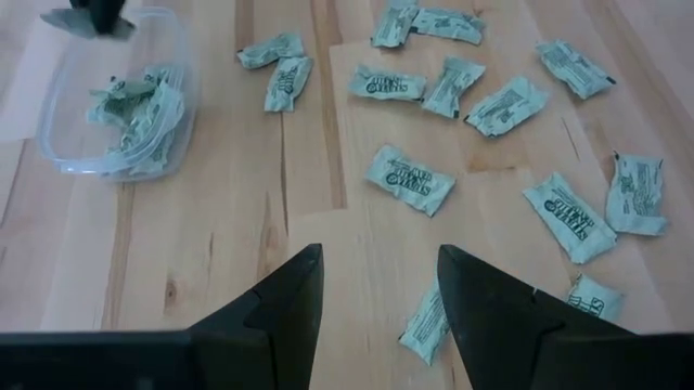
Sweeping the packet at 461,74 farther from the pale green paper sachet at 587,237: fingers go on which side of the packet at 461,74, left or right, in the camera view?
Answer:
Right.
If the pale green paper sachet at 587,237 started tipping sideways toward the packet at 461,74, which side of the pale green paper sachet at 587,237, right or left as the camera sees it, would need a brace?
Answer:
Left.
